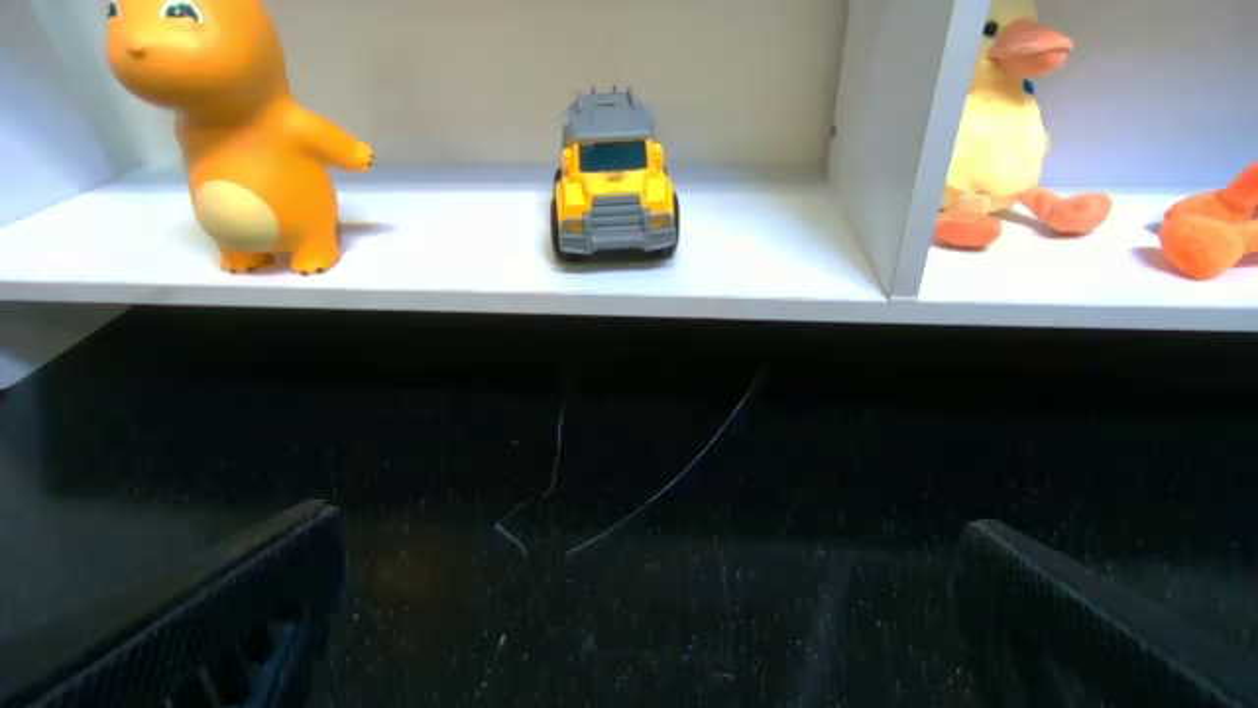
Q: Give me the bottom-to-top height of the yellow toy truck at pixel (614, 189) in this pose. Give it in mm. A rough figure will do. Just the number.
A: 69
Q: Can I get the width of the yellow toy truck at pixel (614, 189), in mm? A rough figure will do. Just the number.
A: 53
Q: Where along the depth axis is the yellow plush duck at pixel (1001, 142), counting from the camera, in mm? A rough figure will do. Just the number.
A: 323
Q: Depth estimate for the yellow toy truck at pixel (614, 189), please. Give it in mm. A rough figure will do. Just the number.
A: 297
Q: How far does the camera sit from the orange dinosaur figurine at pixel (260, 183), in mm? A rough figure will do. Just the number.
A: 293
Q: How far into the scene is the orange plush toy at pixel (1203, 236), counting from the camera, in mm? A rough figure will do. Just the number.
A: 284
